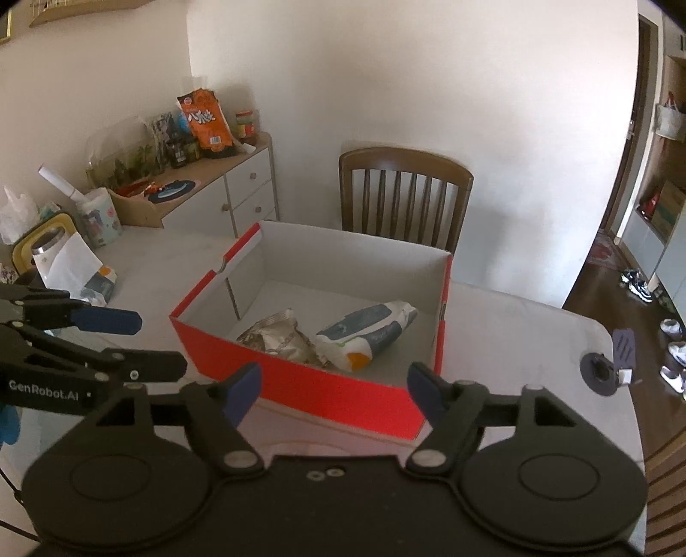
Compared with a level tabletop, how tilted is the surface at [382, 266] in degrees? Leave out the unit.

88

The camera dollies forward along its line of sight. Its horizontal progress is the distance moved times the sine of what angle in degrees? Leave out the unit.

50

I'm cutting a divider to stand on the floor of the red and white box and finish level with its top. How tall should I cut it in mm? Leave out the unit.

107

